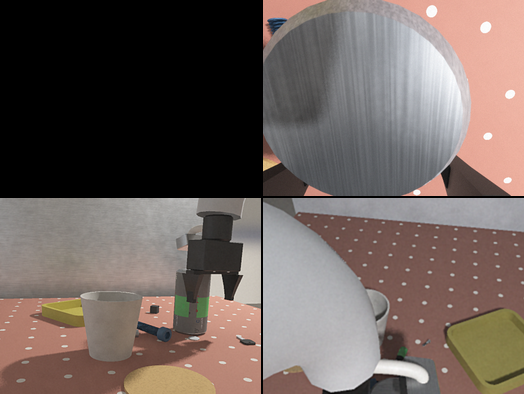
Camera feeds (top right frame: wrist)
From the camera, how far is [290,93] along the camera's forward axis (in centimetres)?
4.0

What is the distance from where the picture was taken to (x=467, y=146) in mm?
185

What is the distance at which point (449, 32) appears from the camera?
0.146m

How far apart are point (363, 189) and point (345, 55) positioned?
0.141ft

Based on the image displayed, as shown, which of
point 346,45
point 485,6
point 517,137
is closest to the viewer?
point 346,45

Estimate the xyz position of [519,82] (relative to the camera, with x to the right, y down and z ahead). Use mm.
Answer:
(133, -17, 159)

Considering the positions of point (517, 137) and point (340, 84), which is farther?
point (517, 137)

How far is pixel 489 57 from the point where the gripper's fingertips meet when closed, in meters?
0.142

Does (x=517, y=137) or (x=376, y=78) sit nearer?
(x=376, y=78)

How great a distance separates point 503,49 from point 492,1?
46 mm

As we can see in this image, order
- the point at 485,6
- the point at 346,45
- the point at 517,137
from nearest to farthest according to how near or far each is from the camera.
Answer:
the point at 346,45 → the point at 485,6 → the point at 517,137

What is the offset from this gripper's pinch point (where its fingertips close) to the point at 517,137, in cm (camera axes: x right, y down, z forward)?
(15.8, 0.6, 7.2)

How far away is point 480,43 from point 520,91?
7.2 cm

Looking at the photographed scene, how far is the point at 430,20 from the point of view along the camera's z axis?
0.144 m

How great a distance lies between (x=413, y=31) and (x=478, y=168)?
8.61 inches

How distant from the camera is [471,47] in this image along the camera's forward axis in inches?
5.91

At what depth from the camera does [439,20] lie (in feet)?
0.471

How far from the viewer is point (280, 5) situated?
14.3 centimetres

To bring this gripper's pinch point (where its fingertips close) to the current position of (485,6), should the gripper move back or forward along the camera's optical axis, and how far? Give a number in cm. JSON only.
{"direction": "forward", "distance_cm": 3.0}

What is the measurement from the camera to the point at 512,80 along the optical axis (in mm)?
159

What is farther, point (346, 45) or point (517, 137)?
point (517, 137)

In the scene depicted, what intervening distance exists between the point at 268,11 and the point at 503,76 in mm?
244

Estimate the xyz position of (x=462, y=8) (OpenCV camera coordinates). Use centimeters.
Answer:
(6.4, -8.3, 14.0)

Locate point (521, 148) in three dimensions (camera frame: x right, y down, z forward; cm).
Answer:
(15.7, 6.1, 18.4)

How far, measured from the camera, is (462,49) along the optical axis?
15.1 cm

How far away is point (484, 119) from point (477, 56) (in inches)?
2.83
